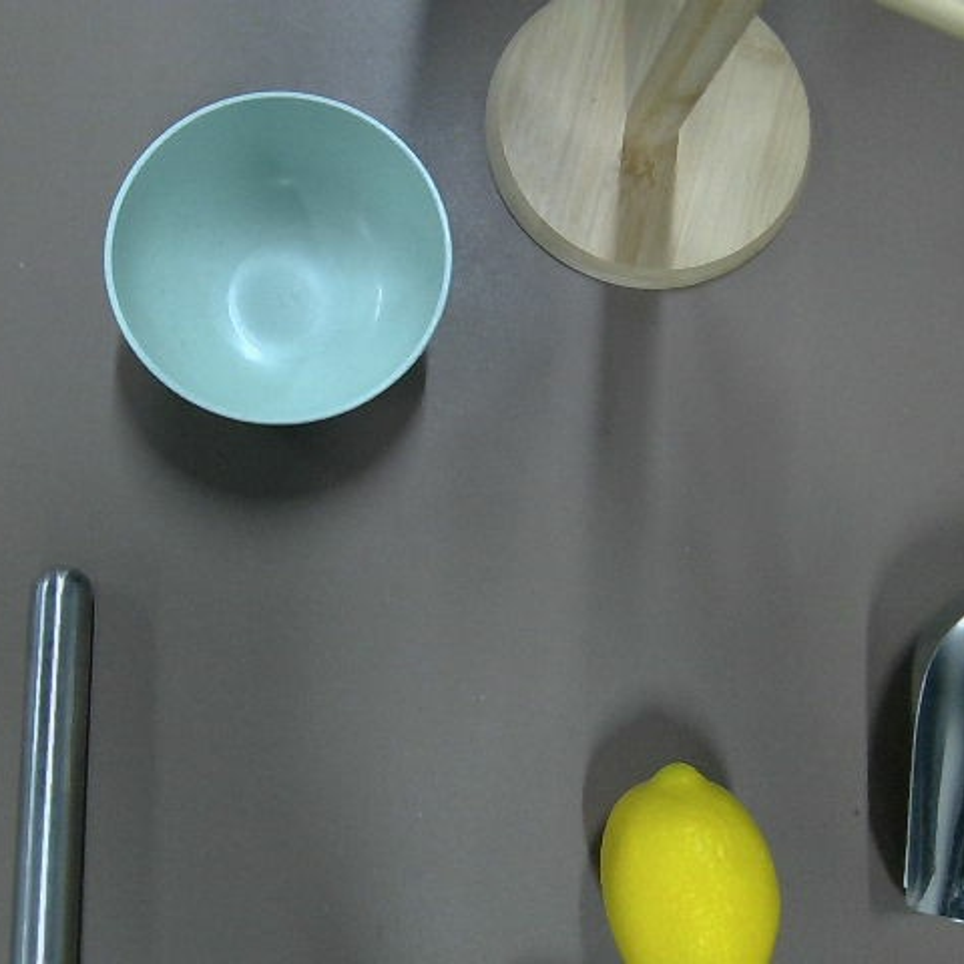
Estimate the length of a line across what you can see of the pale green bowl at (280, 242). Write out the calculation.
True size ~ 13.3 cm
Edge pixels: (105, 258), (450, 258)
Size in pixels = 450 - 105 = 345 px
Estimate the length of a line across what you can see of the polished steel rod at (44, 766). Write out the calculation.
True size ~ 2.5 cm
Edge pixels: (23, 765), (85, 768)
Size in pixels = sqrt((85 - 23)**2 + (768 - 765)**2) = 62 px
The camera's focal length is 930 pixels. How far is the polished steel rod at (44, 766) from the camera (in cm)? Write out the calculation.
Depth = focal length * true size / size in pixels = 930 * 2.5 / 62 = 37.5 cm
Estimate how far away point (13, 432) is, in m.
0.403
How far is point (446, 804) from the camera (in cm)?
38.8
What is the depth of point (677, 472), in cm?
41.1
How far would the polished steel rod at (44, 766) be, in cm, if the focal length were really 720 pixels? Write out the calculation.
Depth = focal length * true size / size in pixels = 720 * 2.5 / 62 = 29.0 cm
